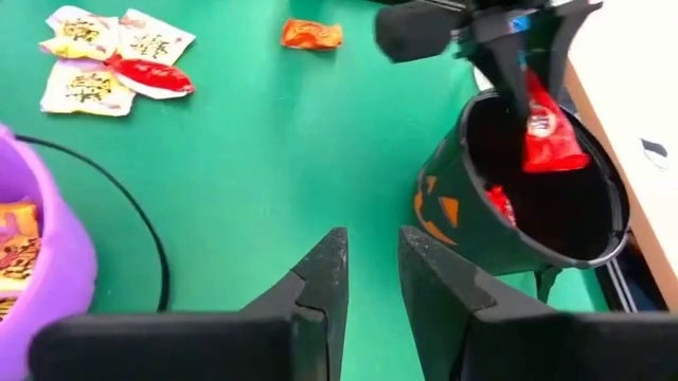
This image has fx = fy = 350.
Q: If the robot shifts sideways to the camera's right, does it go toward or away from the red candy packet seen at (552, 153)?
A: toward
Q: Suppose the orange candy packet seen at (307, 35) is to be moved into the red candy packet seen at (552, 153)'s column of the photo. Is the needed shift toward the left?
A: no
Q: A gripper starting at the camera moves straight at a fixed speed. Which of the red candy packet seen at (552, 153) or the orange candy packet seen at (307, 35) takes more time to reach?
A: the orange candy packet
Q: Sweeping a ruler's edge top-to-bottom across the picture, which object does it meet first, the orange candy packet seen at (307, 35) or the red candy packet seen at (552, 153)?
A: the orange candy packet
